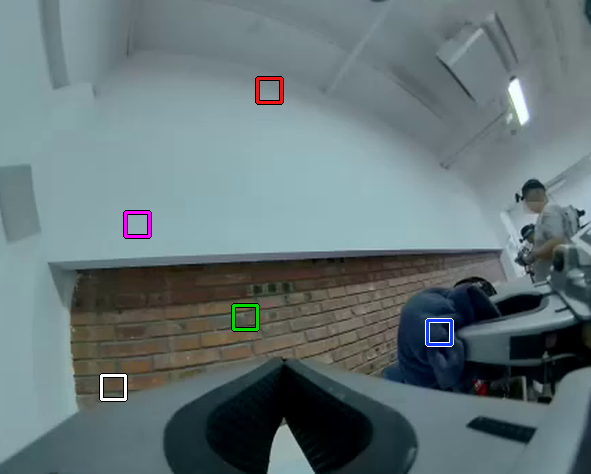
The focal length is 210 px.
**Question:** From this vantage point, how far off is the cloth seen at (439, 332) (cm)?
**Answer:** 13.4 centimeters

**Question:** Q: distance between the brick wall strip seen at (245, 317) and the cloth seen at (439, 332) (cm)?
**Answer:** 75.2 centimeters

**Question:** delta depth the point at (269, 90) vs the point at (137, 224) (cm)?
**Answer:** 87.5 centimeters

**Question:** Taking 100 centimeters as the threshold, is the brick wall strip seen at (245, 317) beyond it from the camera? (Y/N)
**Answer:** N

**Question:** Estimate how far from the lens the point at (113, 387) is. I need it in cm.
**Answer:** 43.6 centimeters

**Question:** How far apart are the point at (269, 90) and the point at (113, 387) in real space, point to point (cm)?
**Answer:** 200.0 centimeters

